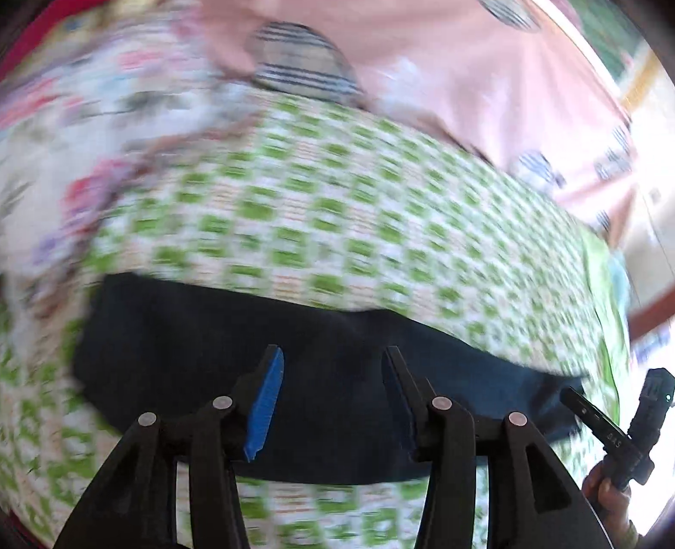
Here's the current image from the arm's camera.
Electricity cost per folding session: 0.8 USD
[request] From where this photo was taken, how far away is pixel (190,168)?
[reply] 257 millimeters
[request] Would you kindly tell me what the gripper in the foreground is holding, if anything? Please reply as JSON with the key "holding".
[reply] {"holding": null}
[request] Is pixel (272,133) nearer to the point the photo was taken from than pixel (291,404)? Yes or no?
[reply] no
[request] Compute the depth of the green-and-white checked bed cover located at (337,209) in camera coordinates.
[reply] 308 millimeters
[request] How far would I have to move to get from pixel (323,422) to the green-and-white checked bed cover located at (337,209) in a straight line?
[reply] 230 millimeters
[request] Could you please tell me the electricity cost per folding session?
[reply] The electricity cost per folding session is 0.8 USD.
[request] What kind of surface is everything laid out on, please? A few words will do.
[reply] A patterned bed cover
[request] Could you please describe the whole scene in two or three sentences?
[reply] A dark, folded garment or cloth lies across a green-and-white checked cover, with pink patterned fabric and floral fabric behind it. Two black gripper fingers reach in from the bottom of the view, one with a blue inner pad. At the right edge, a hand is next to another black device.
